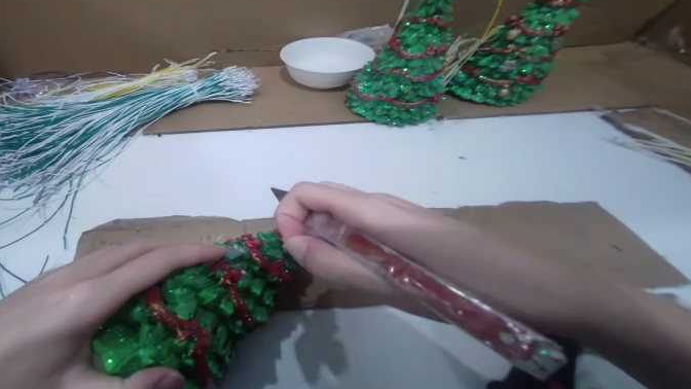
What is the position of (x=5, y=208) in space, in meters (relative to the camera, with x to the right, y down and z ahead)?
(-0.316, 0.029, 0.238)

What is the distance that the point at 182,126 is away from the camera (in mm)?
337

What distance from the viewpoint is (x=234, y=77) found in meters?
0.359

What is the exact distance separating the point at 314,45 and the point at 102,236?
38.2 cm

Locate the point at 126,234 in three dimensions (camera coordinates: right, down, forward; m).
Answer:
(-0.182, 0.052, 0.253)

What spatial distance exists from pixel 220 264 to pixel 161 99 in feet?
0.915

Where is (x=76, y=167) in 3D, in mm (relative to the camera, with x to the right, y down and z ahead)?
(-274, -28, 276)

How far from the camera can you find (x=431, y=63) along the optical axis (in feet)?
1.076

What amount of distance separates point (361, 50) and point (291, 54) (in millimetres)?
91

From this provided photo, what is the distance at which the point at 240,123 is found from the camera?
355mm

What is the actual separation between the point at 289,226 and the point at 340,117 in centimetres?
26.1

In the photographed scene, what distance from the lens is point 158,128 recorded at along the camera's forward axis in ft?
1.090

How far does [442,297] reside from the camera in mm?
137

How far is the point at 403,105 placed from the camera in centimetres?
36.9

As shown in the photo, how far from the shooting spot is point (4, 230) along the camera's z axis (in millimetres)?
227

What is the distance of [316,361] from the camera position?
0.790 feet
